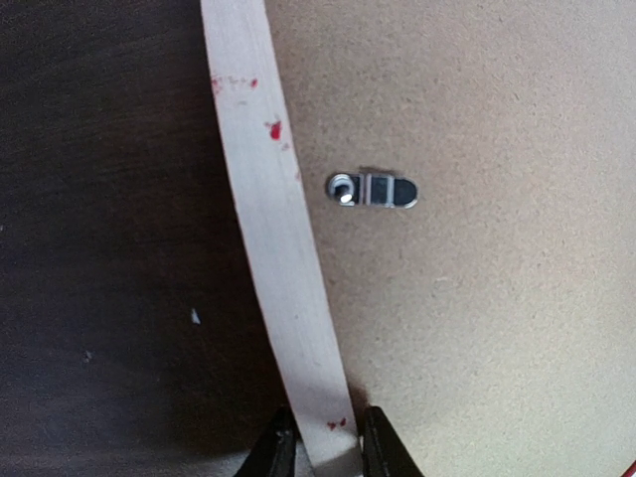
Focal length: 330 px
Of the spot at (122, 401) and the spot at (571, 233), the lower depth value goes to the spot at (122, 401).
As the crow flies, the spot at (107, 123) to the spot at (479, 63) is 12.1 centimeters.
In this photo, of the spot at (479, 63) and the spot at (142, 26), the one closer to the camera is the spot at (142, 26).
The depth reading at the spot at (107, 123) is 7.7 centimeters.
